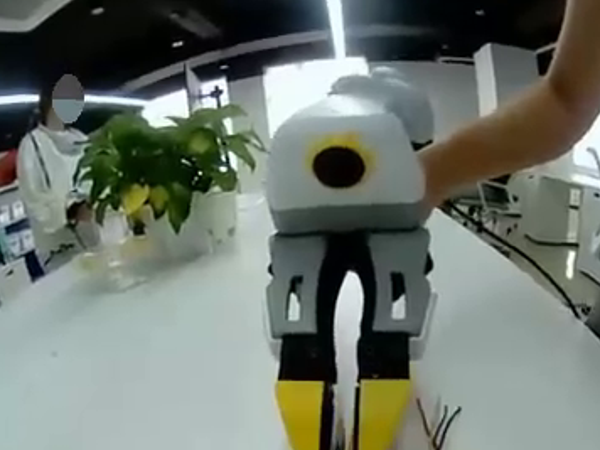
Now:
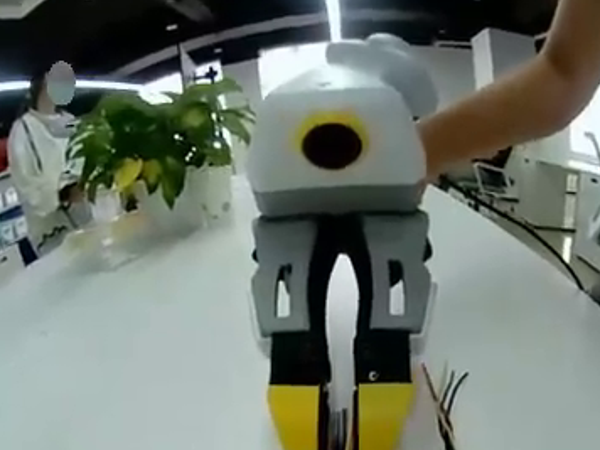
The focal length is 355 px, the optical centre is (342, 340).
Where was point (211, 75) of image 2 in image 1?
[217, 94]
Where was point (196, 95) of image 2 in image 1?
[201, 121]
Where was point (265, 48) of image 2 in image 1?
[270, 64]
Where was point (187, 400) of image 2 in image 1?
[197, 427]
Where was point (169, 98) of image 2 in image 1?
[174, 122]
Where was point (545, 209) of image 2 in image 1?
[548, 224]
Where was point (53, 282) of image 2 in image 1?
[62, 300]
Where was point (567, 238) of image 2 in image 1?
[570, 252]
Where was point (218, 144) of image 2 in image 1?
[224, 168]
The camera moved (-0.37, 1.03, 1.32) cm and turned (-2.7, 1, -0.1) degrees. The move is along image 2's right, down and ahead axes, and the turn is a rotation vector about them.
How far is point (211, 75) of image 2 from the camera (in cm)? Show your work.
In image 1: (217, 94)
Lens distortion: too large to triangulate
Depth ~ 155.8 cm
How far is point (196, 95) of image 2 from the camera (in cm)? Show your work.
In image 1: (201, 121)
Lens distortion: too large to triangulate
Depth ~ 47.1 cm
